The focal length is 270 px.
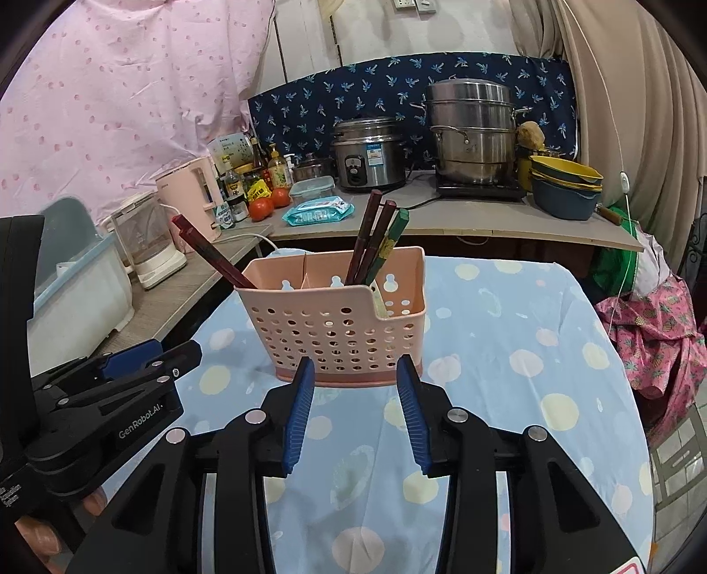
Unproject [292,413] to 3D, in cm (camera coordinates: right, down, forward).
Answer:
(-2.1, 3.9, 8.5)

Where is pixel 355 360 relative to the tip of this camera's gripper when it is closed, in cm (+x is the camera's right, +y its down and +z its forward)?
(-0.1, 3.4, 16.7)

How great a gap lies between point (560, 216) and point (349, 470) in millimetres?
772

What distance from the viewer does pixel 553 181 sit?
52.5 centimetres

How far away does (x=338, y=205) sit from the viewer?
0.733 meters

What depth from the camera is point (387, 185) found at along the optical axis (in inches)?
34.62

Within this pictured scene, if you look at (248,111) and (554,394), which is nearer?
(554,394)

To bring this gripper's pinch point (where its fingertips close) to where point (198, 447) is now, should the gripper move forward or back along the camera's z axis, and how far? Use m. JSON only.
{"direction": "back", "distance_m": 0.062}

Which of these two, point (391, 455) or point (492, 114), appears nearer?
point (391, 455)

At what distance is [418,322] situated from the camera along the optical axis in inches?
10.28

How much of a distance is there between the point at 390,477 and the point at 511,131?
2.826ft

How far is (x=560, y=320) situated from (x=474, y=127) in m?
0.553

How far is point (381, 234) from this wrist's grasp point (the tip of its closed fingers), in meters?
0.106

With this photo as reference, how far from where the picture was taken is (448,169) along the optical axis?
735mm

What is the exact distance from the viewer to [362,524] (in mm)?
184

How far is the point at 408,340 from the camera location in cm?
27.5

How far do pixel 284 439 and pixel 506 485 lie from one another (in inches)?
9.37

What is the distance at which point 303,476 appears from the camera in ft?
0.756

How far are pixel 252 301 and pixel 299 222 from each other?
51.8 cm

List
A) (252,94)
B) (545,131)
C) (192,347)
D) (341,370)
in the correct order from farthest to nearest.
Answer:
(252,94) → (545,131) → (341,370) → (192,347)

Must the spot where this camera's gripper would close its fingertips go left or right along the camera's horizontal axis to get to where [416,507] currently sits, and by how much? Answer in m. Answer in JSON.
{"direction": "right", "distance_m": 0.055}

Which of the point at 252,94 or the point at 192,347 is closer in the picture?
the point at 192,347

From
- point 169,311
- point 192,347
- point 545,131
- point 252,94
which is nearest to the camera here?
point 192,347

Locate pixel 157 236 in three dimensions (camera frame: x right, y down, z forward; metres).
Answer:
(-0.560, -0.172, 0.613)

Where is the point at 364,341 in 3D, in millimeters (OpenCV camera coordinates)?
(10, 44, 274)

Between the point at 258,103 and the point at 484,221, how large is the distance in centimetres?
114.7

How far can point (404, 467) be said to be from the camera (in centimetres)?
22.7
